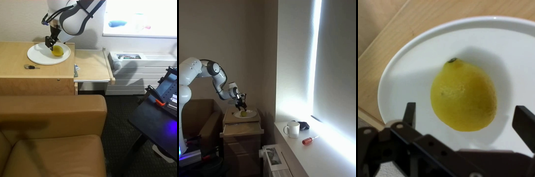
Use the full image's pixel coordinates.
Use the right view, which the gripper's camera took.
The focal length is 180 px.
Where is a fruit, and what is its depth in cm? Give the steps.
Location: (464, 98)
Endpoints: (435, 76), (494, 117)
Size in the image = sqrt((494 - 435)**2 + (117 - 76)**2) = 72 px
True size ~ 7.4 cm
Depth = focal length * true size / size in the image = 180 * 7.4 / 72 = 18.5 cm
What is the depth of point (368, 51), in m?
0.221
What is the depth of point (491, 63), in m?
0.197
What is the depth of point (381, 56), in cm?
22.3
